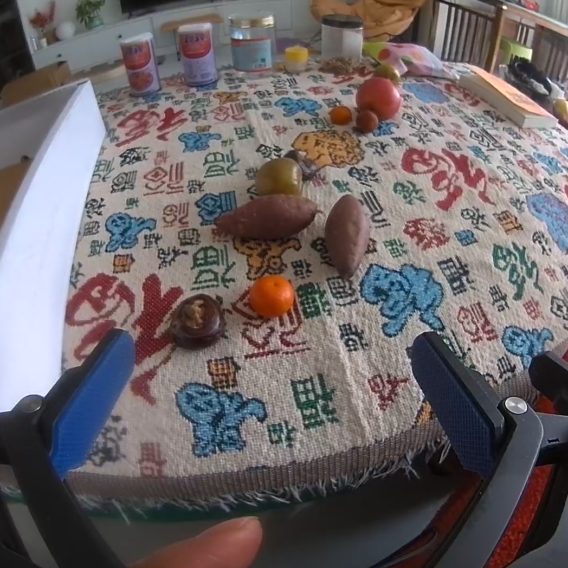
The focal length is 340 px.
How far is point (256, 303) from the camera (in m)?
0.247
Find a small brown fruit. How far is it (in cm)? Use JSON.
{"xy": [366, 121], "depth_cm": 42.7}
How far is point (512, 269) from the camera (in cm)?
27.0
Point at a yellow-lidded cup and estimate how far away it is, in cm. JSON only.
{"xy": [297, 58], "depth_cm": 59.2}
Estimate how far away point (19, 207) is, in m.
0.211
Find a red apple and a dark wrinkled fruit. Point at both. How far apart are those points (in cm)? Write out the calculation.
Red apple: pixel (378, 97), depth ≈ 42.8 cm
Dark wrinkled fruit: pixel (198, 321), depth ≈ 23.1 cm
Gap in the image plane ≈ 33.0 cm
Depth gap = 42.8 - 23.1 = 19.7 cm
Straight-line distance = √(gap in the image plane² + depth gap²) = √(33.0² + 19.7²) = 38.4 cm
